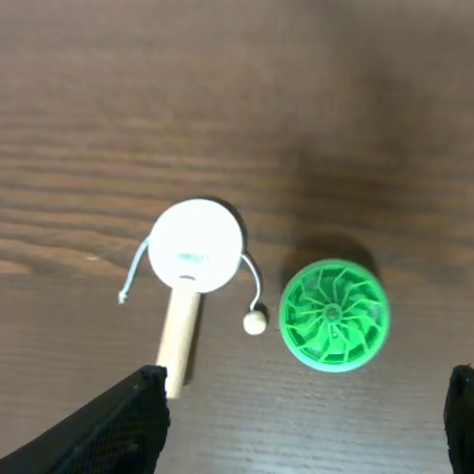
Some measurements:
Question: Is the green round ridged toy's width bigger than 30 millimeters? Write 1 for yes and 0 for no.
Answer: 1

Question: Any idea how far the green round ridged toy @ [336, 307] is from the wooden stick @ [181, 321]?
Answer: Around 79 millimeters.

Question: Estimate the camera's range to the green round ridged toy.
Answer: It's roughly 199 millimeters from the lens.

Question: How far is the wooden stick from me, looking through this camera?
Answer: Roughly 216 millimeters from the viewpoint.

